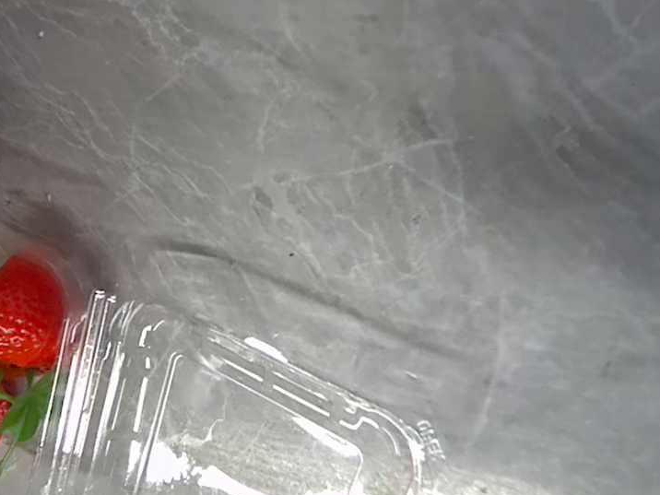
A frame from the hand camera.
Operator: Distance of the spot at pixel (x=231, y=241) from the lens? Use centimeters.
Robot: 19.4cm
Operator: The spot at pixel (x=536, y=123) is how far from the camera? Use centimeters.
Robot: 16.5cm
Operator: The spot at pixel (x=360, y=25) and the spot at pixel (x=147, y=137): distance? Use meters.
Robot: 0.075m
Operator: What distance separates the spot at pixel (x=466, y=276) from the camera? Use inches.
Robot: 6.8in
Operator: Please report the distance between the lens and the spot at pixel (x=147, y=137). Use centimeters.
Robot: 20.0cm
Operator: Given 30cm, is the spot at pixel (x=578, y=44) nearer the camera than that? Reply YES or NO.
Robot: YES
